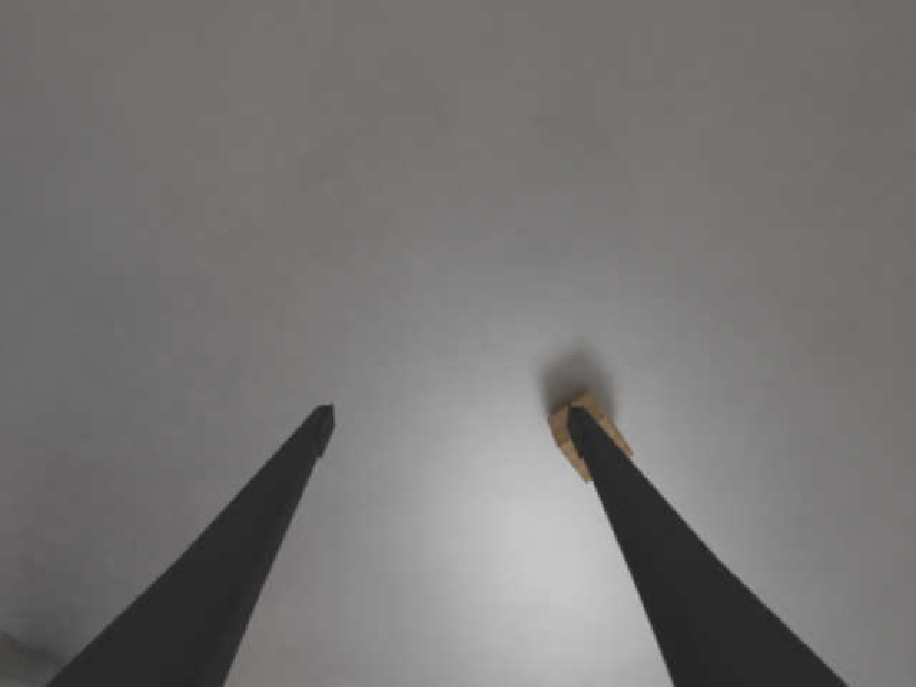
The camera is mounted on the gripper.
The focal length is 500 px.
<question>Robot self-check: advance 0.2 meters in gripper direction; still short of the cube? Format: JSON</question>
<answer>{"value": false}</answer>
<question>Robot self-check: advance 0.23 meters in gripper direction; still short of point (73, 72)? Format: JSON</question>
<answer>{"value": false}</answer>
<question>Robot self-check: advance 0.3 meters in gripper direction; still short of point (10, 457)? Format: JSON</question>
<answer>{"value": false}</answer>
<question>Robot self-check: advance 0.07 meters in gripper direction; still short of point (495, 435)? Format: JSON</question>
<answer>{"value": true}</answer>
<question>Which way should I jog the tool to line it up with the cube, left or right? Format: JSON</question>
<answer>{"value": "right"}</answer>
